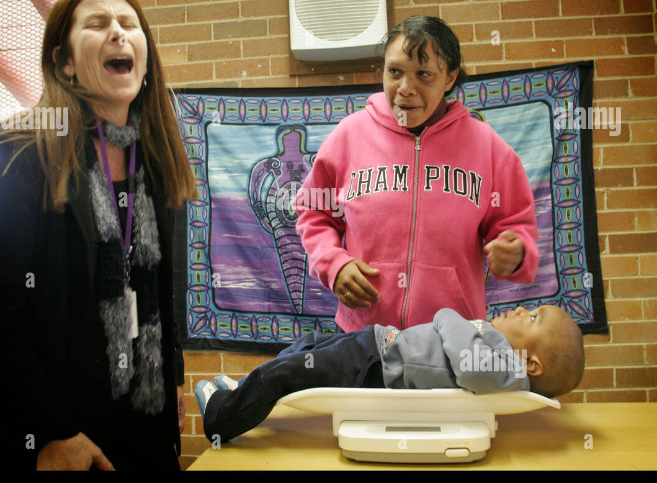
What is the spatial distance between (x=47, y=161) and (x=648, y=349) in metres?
1.96

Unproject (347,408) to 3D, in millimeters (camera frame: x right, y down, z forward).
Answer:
(39, 345, 1027)

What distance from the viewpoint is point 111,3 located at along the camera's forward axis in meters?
1.11

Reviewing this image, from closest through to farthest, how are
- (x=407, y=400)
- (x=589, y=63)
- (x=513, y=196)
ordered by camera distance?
(x=407, y=400)
(x=513, y=196)
(x=589, y=63)

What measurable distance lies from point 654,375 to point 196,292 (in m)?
1.66

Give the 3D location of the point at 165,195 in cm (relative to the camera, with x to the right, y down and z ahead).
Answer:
(-40, -11, 119)

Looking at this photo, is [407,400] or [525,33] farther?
[525,33]

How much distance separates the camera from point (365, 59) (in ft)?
5.90

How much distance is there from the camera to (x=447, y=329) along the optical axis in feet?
3.54

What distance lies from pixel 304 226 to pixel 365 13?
830 mm

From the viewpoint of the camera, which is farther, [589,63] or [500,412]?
[589,63]

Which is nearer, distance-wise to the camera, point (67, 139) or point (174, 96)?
point (67, 139)

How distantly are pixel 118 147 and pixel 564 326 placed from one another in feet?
3.60

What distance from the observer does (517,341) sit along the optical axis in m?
1.13

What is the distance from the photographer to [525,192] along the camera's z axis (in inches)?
54.3

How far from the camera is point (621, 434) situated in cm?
109

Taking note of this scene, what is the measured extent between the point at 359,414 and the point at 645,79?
1583 mm

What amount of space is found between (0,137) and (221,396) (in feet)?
2.39

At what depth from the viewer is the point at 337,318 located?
149 cm

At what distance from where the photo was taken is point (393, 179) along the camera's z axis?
1.35m

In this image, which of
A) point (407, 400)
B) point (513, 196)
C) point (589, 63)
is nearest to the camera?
point (407, 400)

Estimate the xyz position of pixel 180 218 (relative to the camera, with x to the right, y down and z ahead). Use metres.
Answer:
(-0.55, -0.09, 1.83)

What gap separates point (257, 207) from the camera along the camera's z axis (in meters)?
1.83
